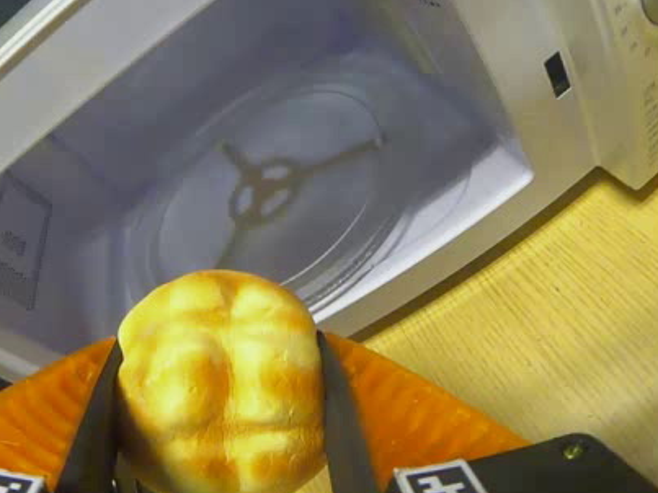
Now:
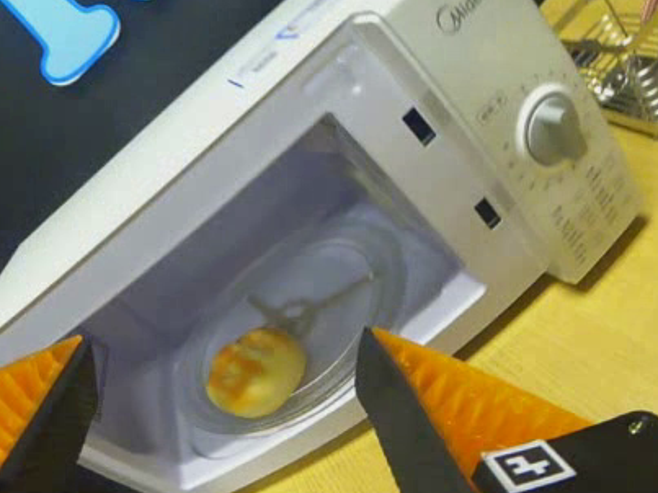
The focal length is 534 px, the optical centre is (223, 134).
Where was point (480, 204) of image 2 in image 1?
[551, 60]
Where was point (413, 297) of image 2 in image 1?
[431, 177]
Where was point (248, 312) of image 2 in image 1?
[221, 167]
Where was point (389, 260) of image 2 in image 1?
[403, 124]
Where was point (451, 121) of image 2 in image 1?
out of view
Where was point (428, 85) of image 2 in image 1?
out of view
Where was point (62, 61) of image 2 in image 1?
out of view
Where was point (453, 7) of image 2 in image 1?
out of view
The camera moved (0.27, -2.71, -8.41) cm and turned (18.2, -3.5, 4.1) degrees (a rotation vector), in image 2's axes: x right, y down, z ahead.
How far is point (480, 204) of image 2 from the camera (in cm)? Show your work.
Match in image 1: (551, 60)
Lens distortion: too large to triangulate
Depth: about 23.9 cm
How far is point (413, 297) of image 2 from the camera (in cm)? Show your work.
Match in image 1: (431, 177)
Lens distortion: too large to triangulate
Depth: about 32.3 cm
